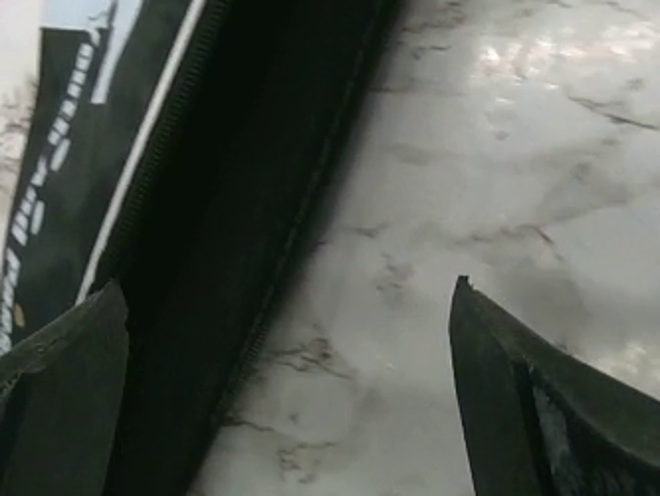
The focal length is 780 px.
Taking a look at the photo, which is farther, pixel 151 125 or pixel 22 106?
pixel 22 106

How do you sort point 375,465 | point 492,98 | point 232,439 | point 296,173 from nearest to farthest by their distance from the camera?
point 492,98 < point 296,173 < point 375,465 < point 232,439

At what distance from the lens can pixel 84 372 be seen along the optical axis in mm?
122

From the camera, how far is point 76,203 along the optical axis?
9.90 inches

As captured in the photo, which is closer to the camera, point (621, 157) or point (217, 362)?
point (621, 157)

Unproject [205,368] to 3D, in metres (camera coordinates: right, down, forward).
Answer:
(-0.042, 0.040, 0.263)

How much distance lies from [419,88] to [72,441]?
0.16 m

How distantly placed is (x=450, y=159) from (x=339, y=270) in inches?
2.26

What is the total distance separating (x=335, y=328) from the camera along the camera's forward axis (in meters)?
0.27

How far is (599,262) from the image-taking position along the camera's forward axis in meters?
0.21

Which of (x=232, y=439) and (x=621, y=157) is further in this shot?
(x=232, y=439)

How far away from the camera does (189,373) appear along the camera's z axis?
264 millimetres

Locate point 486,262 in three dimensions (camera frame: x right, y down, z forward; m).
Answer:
(0.047, 0.004, 0.235)

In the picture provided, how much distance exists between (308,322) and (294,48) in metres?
0.10

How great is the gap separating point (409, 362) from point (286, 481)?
7.7 centimetres

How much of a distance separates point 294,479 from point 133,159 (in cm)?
13.8

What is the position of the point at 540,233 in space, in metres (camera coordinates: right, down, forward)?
(0.060, -0.004, 0.224)

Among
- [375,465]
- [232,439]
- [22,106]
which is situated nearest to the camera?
[375,465]

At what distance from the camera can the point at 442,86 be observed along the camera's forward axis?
0.23m

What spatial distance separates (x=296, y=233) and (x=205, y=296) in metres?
0.04

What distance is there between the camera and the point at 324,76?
0.24 metres

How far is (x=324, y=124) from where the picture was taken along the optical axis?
24.1 centimetres

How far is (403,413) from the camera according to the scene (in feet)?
0.86
